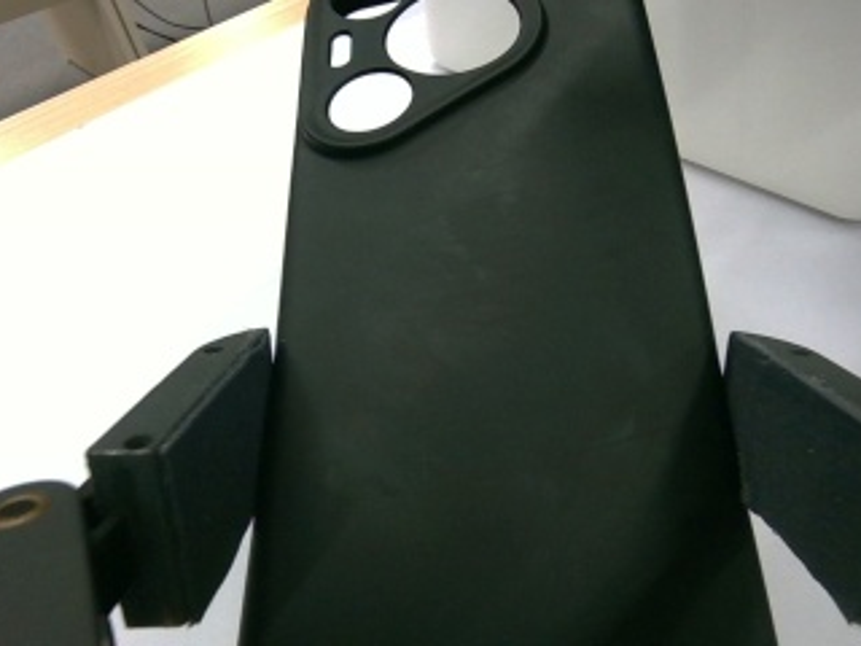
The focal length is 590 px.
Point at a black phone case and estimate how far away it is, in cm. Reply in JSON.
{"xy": [501, 507], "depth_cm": 8.2}
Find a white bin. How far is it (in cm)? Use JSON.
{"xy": [827, 90], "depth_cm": 23.0}
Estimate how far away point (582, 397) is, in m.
0.085
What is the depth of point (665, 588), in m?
0.080
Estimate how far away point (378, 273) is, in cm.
9.3
